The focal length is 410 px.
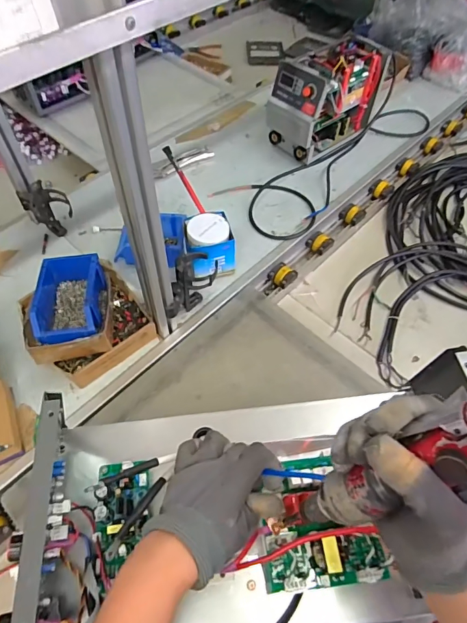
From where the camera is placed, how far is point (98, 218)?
0.996 metres

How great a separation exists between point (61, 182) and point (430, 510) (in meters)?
1.246

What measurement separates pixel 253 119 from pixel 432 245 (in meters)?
0.662

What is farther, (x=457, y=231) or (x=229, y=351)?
(x=457, y=231)

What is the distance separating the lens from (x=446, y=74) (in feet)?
4.580

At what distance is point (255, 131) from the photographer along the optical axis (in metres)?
1.230

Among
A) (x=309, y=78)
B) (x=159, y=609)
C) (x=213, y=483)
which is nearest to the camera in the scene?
(x=159, y=609)

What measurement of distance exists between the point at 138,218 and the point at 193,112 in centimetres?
90.3

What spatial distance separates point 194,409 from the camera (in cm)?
76.3

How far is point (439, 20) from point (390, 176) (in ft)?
2.478

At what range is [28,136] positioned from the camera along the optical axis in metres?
1.336

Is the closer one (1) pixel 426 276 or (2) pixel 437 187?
(1) pixel 426 276

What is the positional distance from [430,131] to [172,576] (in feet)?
4.696

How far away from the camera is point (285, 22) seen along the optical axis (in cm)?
190.4

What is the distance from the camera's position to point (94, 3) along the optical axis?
0.347 meters

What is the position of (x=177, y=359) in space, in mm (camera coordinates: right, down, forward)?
(-109, 92, 788)

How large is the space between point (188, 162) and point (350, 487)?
1.026 meters

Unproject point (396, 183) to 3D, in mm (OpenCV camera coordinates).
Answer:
(482, -379, 1203)

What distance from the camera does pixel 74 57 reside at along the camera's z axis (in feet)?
1.138

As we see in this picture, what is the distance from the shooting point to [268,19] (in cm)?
188.6

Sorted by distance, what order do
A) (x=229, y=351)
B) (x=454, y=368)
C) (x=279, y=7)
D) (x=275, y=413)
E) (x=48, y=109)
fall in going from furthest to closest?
(x=279, y=7) → (x=48, y=109) → (x=229, y=351) → (x=275, y=413) → (x=454, y=368)

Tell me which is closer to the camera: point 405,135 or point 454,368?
point 454,368

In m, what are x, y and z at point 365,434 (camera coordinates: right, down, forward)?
(0.086, 0.080, 0.265)
